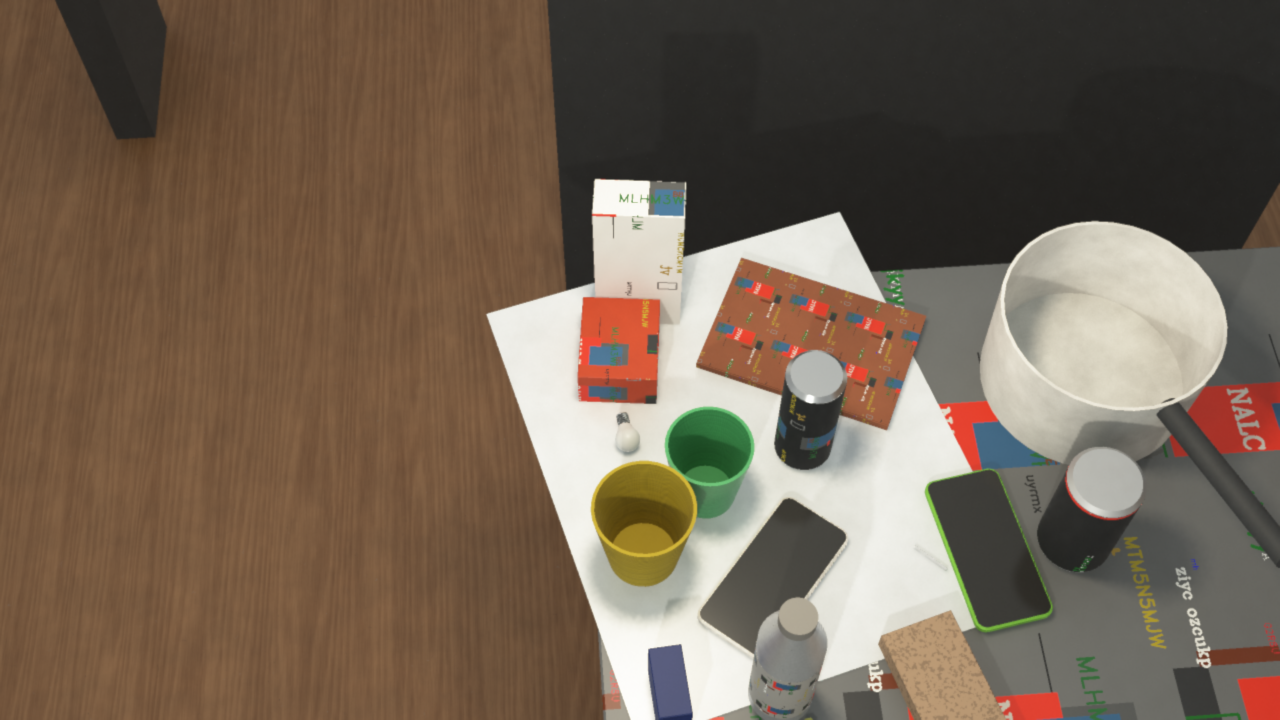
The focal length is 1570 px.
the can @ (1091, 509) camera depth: 1.30 metres
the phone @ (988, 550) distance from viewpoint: 1.40 metres
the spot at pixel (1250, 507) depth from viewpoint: 1.28 metres
